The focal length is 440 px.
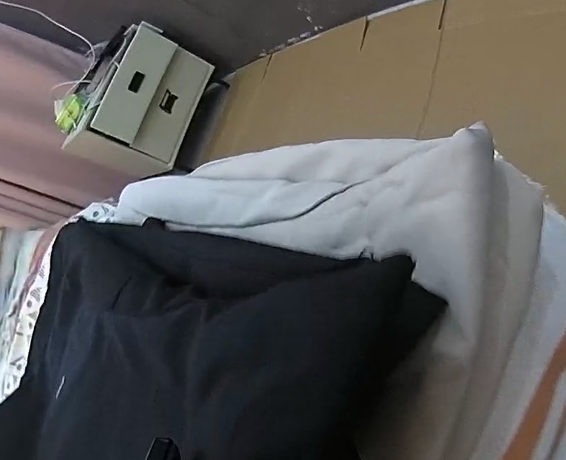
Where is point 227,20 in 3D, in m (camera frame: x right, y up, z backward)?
(-0.151, 0.643, -1.231)

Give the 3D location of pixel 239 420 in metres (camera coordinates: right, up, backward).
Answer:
(-0.011, -0.047, -0.102)

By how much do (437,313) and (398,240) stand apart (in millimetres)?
30

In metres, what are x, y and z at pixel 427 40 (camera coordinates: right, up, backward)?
(0.311, 0.427, -0.876)

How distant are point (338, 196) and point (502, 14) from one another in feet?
2.76

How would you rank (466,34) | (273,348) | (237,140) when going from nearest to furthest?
(273,348) → (466,34) → (237,140)

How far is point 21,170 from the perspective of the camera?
4.599 feet

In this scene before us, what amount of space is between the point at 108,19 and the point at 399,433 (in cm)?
155.6

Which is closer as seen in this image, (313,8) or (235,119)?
(313,8)

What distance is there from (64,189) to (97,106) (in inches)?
16.87

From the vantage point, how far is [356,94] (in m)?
0.97

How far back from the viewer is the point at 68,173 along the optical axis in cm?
150.6

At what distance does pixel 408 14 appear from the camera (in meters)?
0.95

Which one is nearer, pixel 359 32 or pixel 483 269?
pixel 483 269

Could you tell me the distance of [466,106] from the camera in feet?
2.43

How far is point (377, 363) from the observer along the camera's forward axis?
10.5cm

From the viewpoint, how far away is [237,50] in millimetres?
1378

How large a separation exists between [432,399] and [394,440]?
0.02 m

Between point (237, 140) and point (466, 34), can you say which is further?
point (237, 140)

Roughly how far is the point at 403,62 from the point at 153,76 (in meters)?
0.77

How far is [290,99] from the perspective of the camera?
1163mm

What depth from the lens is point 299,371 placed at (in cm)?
10.5

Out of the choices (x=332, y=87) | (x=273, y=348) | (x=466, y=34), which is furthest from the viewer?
(x=332, y=87)
